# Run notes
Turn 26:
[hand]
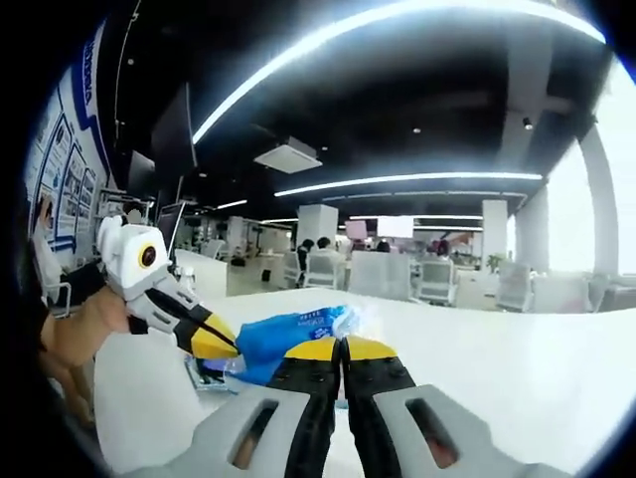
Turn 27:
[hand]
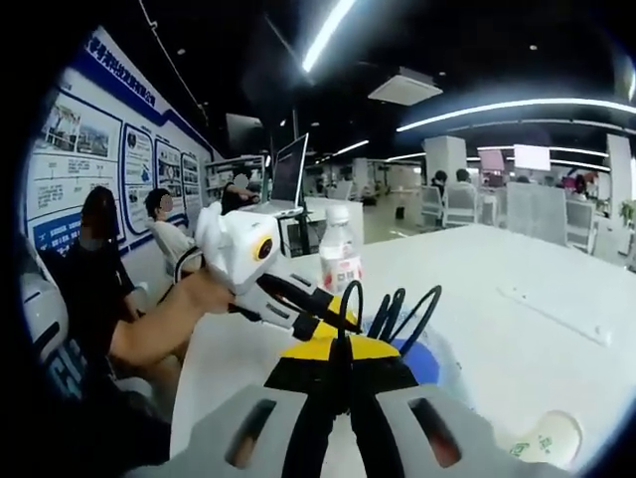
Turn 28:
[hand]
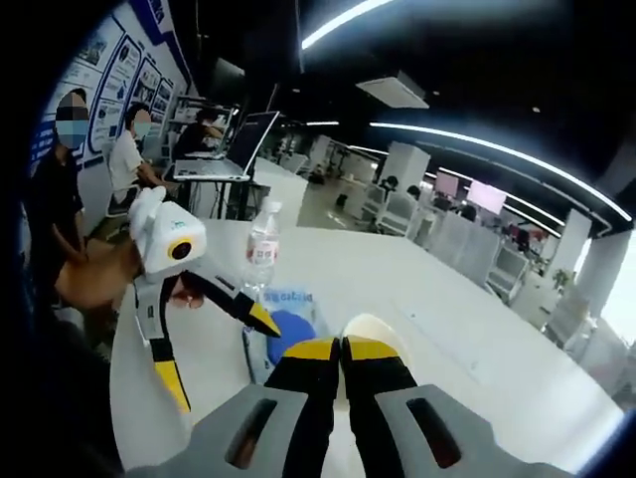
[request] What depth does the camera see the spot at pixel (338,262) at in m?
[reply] about 0.60 metres
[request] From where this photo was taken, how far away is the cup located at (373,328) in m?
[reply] about 0.14 metres
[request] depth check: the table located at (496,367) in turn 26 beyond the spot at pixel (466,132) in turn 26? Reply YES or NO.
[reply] NO
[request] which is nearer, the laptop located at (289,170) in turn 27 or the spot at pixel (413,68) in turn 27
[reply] the laptop located at (289,170) in turn 27
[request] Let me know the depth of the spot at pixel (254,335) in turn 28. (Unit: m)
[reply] about 0.28 metres
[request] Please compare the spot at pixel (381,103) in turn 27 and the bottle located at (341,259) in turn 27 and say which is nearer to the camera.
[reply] the bottle located at (341,259) in turn 27
